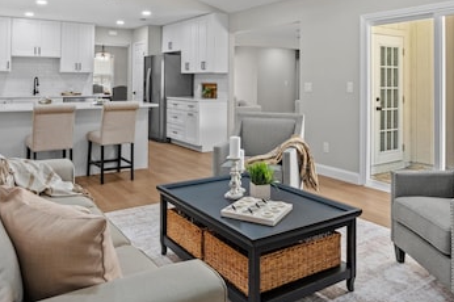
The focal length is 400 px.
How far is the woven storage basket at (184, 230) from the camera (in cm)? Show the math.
Endpoints: (168, 208), (202, 258)
Real size ≈ 38.3 cm
Size in pixels = sqrt((202 - 168)^2 + (258 - 208)^2) = 60 px
Distance from the camera = focal length * real size / size in pixels = 400 * 38.3 / 60 = 255.3 cm
